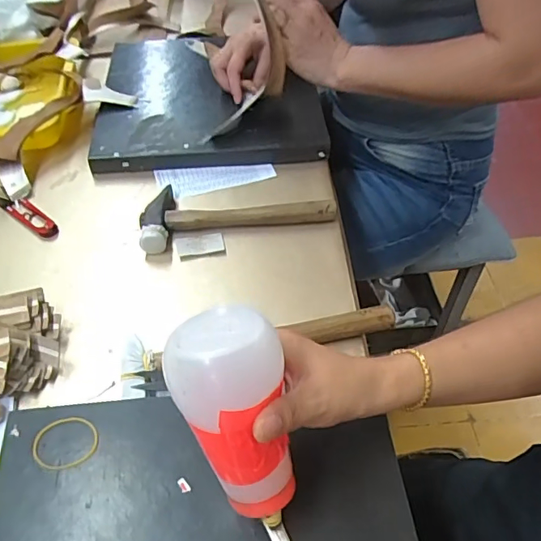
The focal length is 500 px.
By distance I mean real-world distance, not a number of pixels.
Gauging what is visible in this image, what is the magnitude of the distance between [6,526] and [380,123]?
0.63m

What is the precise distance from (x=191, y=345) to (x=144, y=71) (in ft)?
2.04

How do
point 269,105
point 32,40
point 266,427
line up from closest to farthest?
point 266,427 → point 269,105 → point 32,40

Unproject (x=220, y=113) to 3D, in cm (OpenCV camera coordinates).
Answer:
(-6.4, -19.8, 66.9)

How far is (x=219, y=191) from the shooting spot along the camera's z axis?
24.29 inches

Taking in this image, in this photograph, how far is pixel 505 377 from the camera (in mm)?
363

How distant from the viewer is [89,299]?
0.51 metres

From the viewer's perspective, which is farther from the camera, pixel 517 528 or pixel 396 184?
pixel 396 184

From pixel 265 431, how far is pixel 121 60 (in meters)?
0.69

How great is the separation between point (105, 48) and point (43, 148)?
0.864ft

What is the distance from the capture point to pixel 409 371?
343mm

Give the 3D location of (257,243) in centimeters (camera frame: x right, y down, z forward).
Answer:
(-1.4, -2.8, 55.9)

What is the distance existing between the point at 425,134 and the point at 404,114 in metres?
0.04

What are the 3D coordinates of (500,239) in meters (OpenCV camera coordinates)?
(0.377, -0.047, 0.822)

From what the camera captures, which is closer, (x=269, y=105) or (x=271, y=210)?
(x=271, y=210)

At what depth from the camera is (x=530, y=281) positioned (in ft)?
4.77

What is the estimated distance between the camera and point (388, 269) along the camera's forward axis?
2.559ft

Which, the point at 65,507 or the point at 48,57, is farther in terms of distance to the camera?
the point at 48,57

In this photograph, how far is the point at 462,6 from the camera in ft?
1.90

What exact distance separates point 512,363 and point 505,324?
1.27 inches

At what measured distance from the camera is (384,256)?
75.1 centimetres

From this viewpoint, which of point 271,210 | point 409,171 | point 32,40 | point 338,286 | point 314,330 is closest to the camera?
point 314,330

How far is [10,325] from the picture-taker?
456 millimetres
